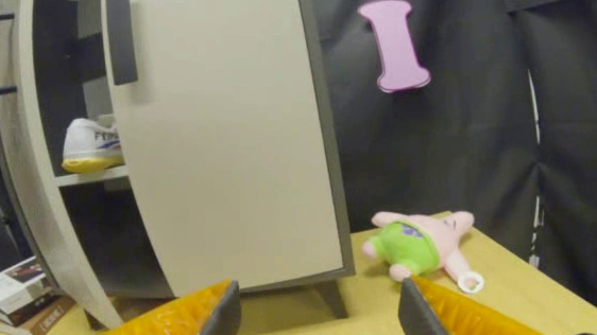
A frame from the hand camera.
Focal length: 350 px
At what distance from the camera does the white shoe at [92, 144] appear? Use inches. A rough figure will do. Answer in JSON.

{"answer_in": 16}

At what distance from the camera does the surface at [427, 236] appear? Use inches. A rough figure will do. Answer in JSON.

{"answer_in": 25}

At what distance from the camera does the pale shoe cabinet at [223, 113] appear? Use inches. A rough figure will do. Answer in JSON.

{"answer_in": 16}

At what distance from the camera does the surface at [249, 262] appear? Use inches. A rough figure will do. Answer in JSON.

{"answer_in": 18}

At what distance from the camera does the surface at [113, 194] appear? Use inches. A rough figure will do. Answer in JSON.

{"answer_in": 27}

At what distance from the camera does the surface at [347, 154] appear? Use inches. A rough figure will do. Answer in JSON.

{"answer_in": 37}

